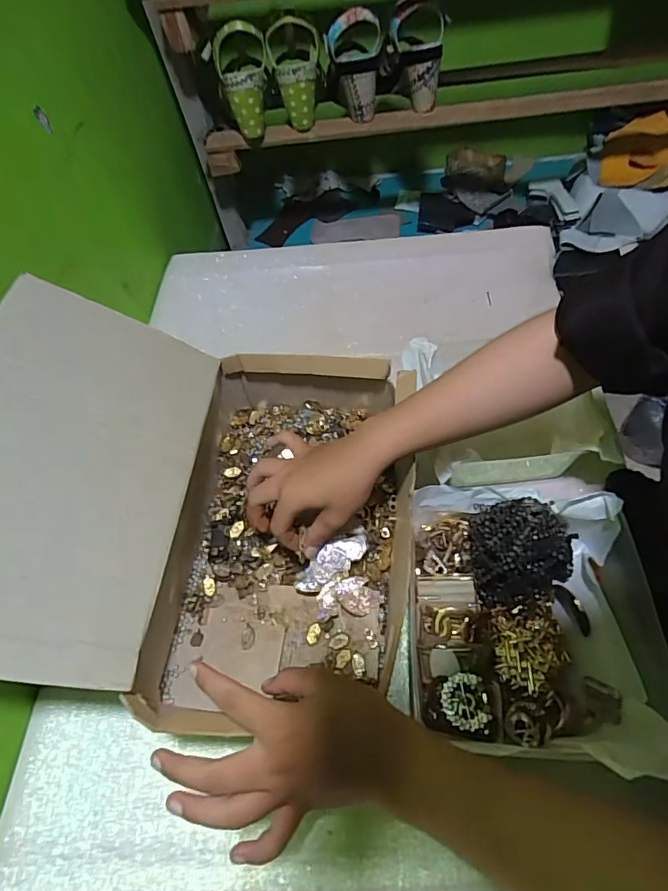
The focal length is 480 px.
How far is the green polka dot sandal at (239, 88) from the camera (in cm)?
74.2
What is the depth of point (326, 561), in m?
0.433
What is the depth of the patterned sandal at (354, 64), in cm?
72.6
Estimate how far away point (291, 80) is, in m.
0.708
